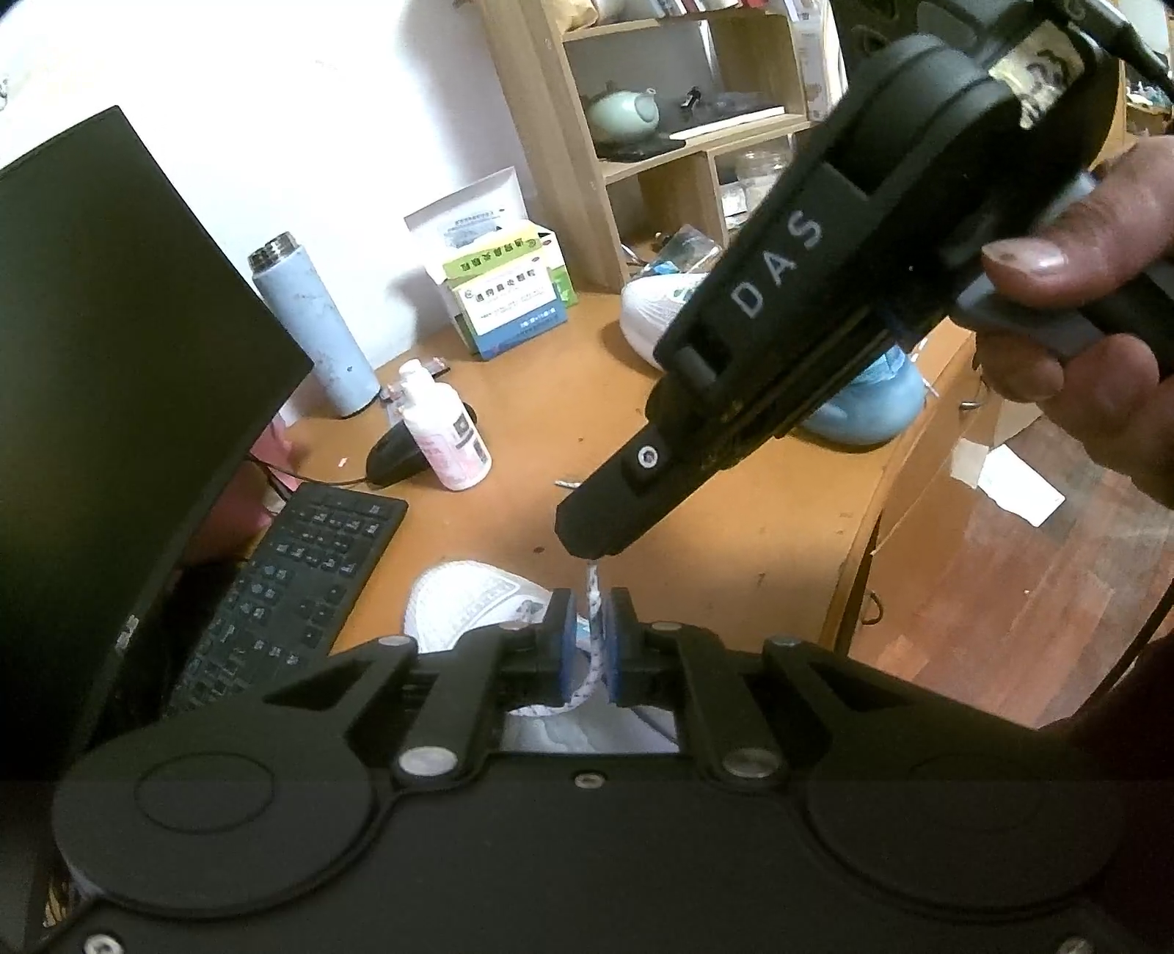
Query: Does the white bottle @ <434, 412> sit sideways between the monitor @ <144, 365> and the image's left edge?
A. yes B. no
Result: B. no
Query: If a hand at the photo's centre reaches for the keyboard @ <279, 617>, does it go right or left?
A. left B. right
Result: A. left
Query: Suppose the monitor is pushed on its left side, camera view. Does it slide toward the white bottle @ <434, 412>?
A. no B. yes
Result: B. yes
Query: Starting from the centre of the picture, which direction leads toward the keyboard @ <279, 617>, left or right?
A. right B. left
Result: B. left
